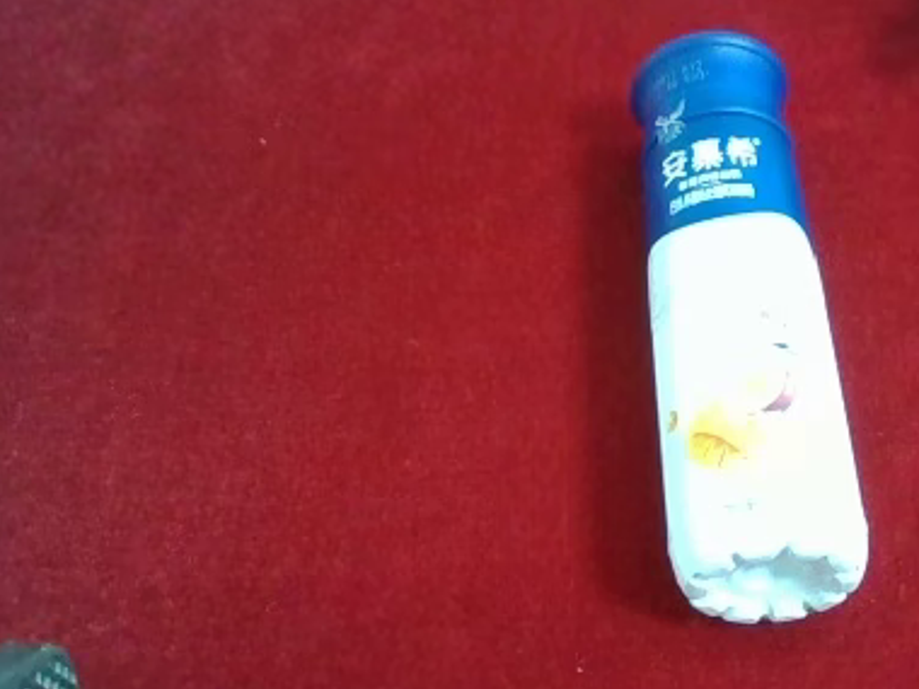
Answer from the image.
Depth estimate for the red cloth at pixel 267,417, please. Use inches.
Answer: 16.3
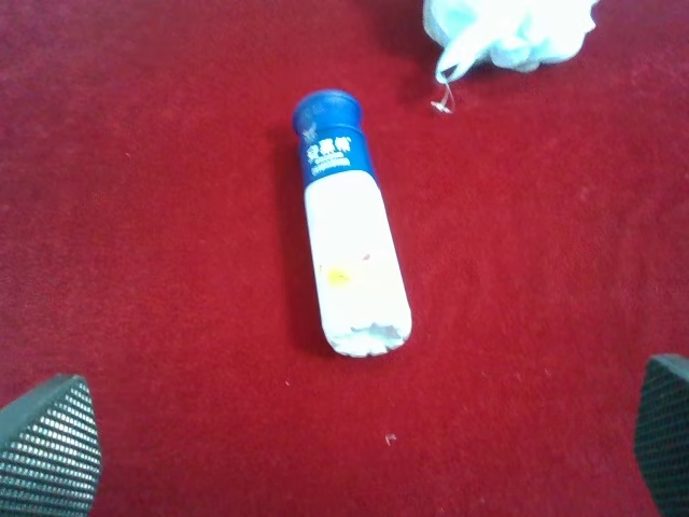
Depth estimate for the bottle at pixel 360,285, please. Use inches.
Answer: 14.1
